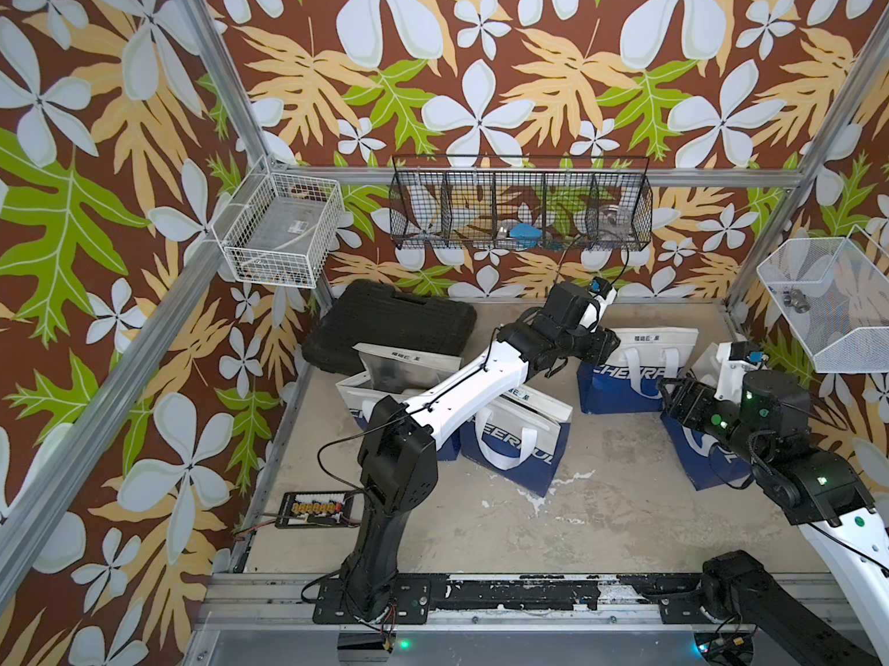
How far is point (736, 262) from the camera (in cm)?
116.7
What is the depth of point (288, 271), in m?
0.799
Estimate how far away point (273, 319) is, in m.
0.996
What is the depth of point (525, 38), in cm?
75.5
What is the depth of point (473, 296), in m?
1.277
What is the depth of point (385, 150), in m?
0.920
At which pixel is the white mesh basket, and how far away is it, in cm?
(848, 308), 83.5 cm
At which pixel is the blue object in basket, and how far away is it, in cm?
(525, 234), 96.6 cm
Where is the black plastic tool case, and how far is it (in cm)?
(366, 313), 112.2 cm
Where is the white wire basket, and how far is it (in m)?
(278, 228), 0.864 m
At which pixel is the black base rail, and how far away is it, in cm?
(631, 598), 77.3 cm
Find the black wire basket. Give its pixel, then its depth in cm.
(458, 203), 99.7 cm
